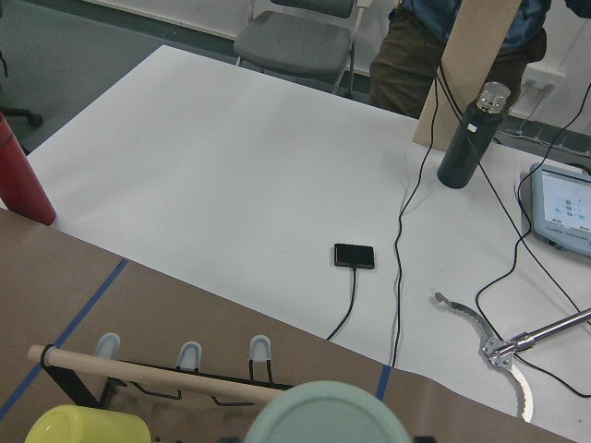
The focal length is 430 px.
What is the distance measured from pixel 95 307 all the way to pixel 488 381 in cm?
62.5

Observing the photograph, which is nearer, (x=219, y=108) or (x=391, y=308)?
(x=391, y=308)

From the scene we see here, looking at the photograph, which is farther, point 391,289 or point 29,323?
point 391,289

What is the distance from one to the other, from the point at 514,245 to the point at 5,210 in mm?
924

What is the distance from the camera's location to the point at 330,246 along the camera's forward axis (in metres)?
0.840

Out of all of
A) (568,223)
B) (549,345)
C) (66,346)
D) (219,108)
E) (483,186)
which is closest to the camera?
(66,346)

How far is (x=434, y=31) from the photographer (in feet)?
3.934

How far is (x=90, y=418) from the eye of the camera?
36.3 centimetres

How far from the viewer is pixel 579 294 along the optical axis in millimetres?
798

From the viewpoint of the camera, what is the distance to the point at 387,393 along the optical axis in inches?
22.22

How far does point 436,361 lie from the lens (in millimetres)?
721

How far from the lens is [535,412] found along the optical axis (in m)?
0.685

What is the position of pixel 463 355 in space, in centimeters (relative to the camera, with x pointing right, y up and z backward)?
(28.8, -22.8, -73.6)

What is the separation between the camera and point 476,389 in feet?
2.303

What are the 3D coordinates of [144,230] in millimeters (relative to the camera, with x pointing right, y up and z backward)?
(-281, -13, -798)

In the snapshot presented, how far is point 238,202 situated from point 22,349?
45.7 centimetres

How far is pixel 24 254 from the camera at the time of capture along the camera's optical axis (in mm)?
619

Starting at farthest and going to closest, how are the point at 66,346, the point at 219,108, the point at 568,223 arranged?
the point at 219,108 → the point at 568,223 → the point at 66,346

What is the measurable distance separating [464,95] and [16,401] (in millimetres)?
918

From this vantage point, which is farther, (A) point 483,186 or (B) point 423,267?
(A) point 483,186

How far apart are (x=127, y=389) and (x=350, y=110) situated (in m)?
0.863

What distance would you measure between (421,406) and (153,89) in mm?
937

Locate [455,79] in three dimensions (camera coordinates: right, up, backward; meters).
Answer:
(0.330, 0.296, -0.882)
